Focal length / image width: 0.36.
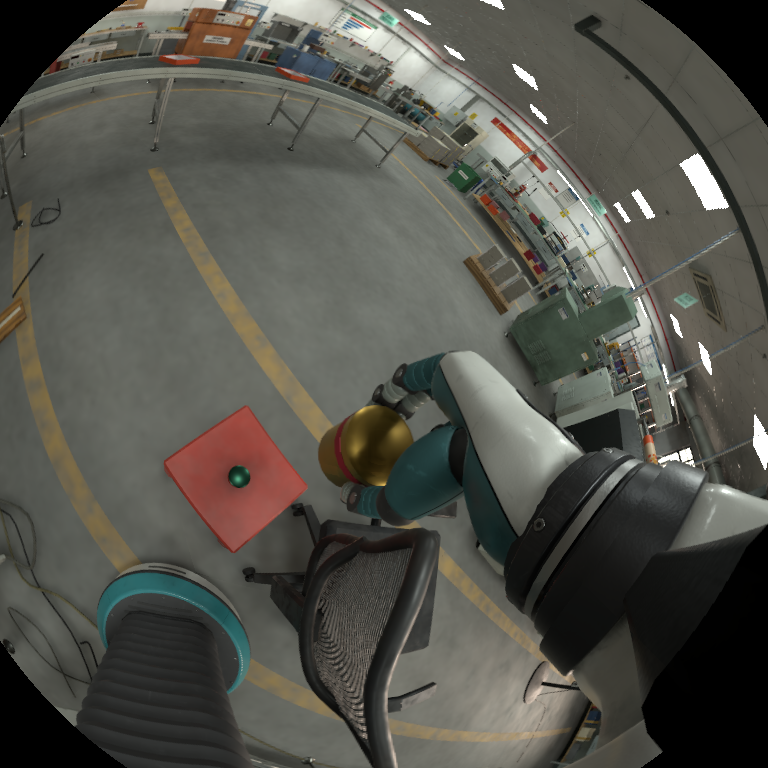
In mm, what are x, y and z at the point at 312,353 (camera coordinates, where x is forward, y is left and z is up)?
(1396, 368, 157)

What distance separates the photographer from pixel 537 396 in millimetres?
2972

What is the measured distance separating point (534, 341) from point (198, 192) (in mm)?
3370

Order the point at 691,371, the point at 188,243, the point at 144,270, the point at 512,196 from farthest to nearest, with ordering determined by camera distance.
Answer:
the point at 691,371 → the point at 512,196 → the point at 188,243 → the point at 144,270

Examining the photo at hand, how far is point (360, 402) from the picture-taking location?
1466mm

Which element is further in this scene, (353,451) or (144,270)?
(144,270)

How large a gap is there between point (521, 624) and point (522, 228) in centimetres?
1015.5

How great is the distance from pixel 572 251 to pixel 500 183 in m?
4.837

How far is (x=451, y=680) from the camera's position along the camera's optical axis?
1.035 metres

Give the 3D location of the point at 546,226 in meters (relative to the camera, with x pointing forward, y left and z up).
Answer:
(6.903, -5.235, 5.074)

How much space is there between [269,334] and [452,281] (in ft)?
6.661

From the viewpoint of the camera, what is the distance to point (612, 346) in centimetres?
453.2

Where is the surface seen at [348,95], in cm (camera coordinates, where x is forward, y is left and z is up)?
(178.4, 37.5, 304.4)

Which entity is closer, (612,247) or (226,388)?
(226,388)

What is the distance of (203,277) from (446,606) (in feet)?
7.512

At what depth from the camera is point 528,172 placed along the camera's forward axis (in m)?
6.407

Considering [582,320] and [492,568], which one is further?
[582,320]

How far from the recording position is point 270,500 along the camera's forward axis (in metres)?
0.622

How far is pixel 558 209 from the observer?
6.530 meters

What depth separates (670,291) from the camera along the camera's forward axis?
406.0 centimetres

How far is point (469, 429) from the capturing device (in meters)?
0.093

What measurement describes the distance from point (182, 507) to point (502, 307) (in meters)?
3.426

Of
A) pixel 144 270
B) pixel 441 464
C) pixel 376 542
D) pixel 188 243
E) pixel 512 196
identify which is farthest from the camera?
pixel 512 196
